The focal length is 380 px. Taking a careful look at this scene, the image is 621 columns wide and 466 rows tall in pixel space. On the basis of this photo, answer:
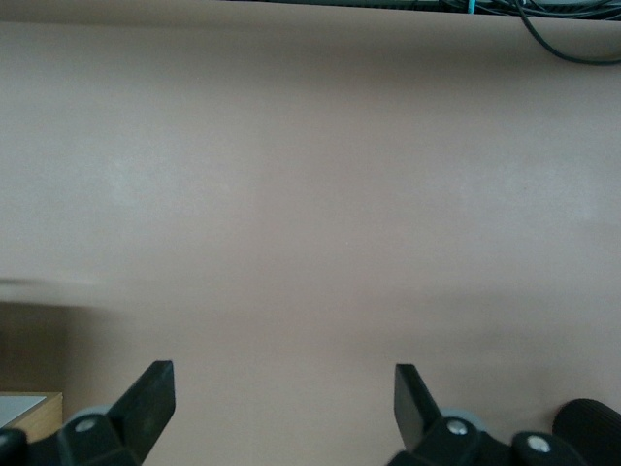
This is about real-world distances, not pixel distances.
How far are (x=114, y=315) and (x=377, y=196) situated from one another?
1.325ft

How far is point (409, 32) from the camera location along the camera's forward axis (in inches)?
20.29

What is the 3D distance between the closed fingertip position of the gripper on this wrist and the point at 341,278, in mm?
365

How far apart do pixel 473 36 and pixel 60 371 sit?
746 mm

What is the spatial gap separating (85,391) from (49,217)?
25.1 cm

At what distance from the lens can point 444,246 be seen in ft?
1.724

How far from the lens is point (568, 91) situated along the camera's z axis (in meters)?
0.519

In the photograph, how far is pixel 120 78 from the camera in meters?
0.513

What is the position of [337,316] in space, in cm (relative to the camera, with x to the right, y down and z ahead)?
(3.4, 11.5, 52.6)

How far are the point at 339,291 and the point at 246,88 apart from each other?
30.8 centimetres

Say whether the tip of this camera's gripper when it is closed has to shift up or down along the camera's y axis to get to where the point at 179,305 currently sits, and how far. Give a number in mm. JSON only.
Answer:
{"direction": "down", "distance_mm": 39}

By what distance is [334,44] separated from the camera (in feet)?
1.689

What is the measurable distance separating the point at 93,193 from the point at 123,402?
481mm

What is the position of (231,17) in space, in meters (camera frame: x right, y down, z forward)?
(-0.112, -0.297, 0.511)

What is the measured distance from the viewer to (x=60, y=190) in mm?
517

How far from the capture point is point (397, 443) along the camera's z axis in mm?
529

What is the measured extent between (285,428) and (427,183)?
0.400 metres

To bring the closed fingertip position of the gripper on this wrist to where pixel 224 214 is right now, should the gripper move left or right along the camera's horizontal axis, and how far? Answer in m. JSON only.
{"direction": "left", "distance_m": 0.112}

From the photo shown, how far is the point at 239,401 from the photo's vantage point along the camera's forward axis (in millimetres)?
530

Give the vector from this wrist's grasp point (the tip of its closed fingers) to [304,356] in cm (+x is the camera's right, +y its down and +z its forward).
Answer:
(-0.2, 11.2, 36.4)

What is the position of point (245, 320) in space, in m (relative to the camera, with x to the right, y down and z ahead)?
(-0.095, 0.121, 0.526)

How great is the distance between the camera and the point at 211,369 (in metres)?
0.528
